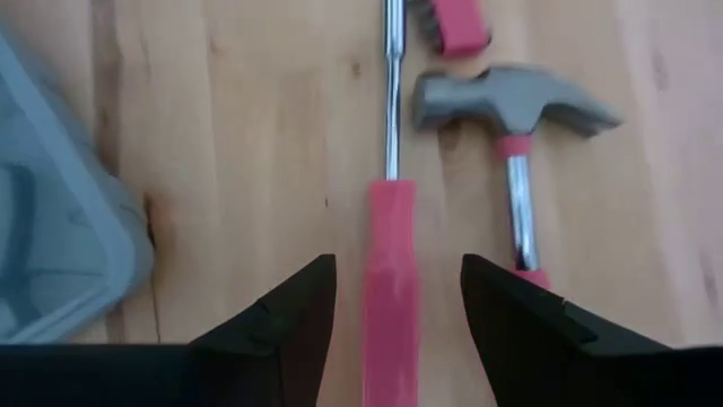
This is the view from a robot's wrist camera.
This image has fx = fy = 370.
Aligning the claw with the hammer at pixel (514, 113) in the tool frame takes 5 cm right and 4 cm up.
From the wrist cam's viewpoint, getting the tool on the pink-handled screwdriver at pixel (391, 282) means going down.
